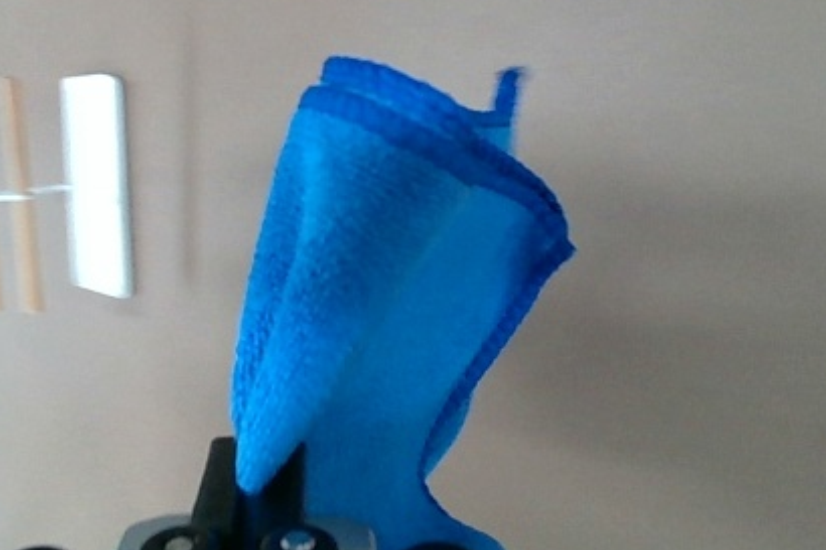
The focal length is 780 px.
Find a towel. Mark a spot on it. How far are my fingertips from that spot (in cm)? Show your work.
Where the fingertips would meet: at (258, 482), depth ≈ 16.4 cm
Towel: at (409, 246), depth ≈ 13.8 cm
Ahead = object depth - fingertip depth = 13.8 - 16.4 = -2.6 cm
Right of the fingertips ≈ 2.9 cm
Down from the fingertips ≈ -5.1 cm
Distance = √(ahead² + right² + down²) = √((-2.6)² + 2.9² + (-5.1)²) = 6.4 cm
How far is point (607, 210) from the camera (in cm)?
43.6
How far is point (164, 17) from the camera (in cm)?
75.8
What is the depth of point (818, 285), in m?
0.360
